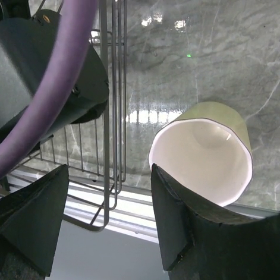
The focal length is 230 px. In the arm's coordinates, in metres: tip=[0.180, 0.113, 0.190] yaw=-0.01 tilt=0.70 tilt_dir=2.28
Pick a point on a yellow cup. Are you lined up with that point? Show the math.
Yellow cup: at (207, 154)
Spot straight below the gripper: (183, 110)
Error right in the picture ≈ 0.038 m
Error up in the picture ≈ -0.051 m
Picture right, in the arm's axes = (cos(yaw), sin(yaw)) = (cos(-0.01), sin(-0.01)) = (1.000, -0.010)
Picture up, in the arm's axes = (-sin(yaw), cos(yaw)) = (0.010, 1.000)
Move = error right × picture right + error up × picture up = 0.038 × (1.000, -0.010) + (-0.051) × (0.010, 1.000) = (0.037, -0.051) m
New position = tip + move = (0.180, 0.113) + (0.037, -0.051) = (0.217, 0.062) m
Length of the move = √(0.037² + (-0.051)²) = 0.063 m
Lined up (within 0.02 m)? 0.063 ≥ 0.02, so no
